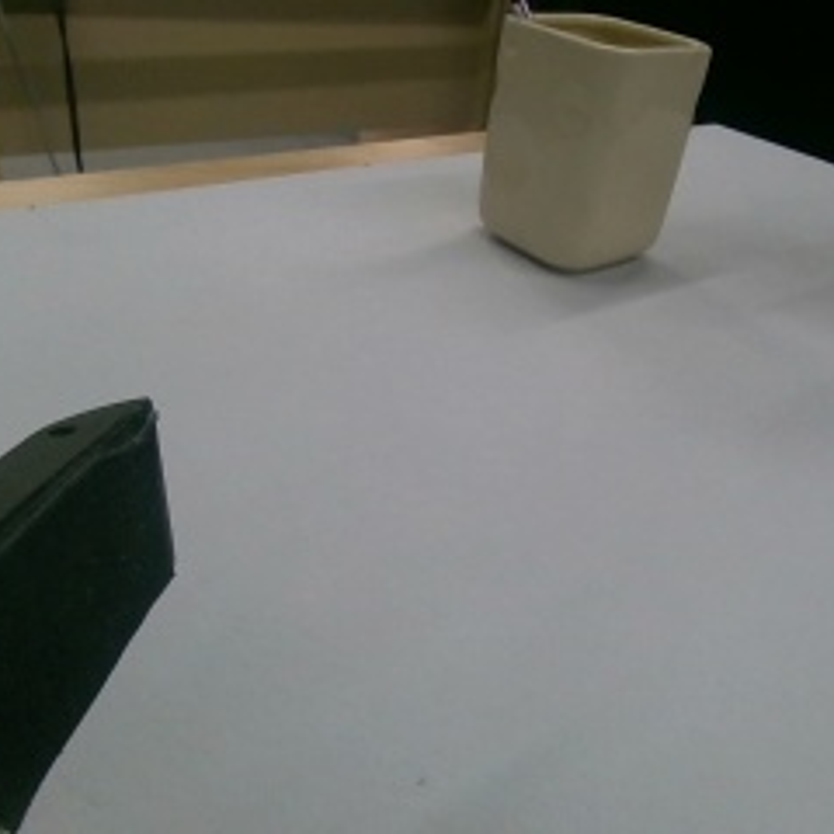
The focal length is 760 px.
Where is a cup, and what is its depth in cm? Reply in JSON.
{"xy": [602, 78], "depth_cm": 32.6}
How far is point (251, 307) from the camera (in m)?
0.320
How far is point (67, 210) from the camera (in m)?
0.375
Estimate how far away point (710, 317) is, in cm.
36.5
